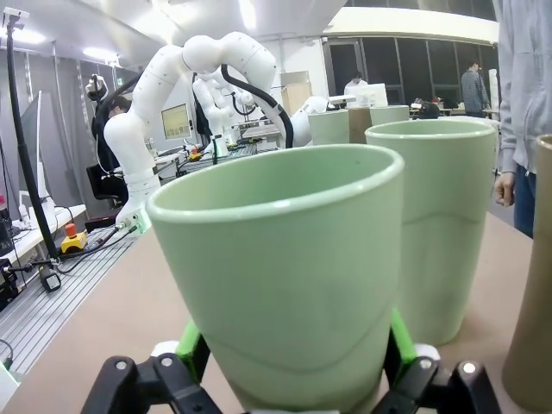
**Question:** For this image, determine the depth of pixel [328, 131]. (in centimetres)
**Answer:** 60.5 centimetres

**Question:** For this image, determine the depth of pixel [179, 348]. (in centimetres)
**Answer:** 9.7 centimetres

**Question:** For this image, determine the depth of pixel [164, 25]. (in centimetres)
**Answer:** 381.7 centimetres

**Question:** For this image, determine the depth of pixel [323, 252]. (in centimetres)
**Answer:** 6.3 centimetres

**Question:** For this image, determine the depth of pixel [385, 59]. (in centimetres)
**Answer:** 521.9 centimetres

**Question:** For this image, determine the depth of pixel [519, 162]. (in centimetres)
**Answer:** 56.8 centimetres

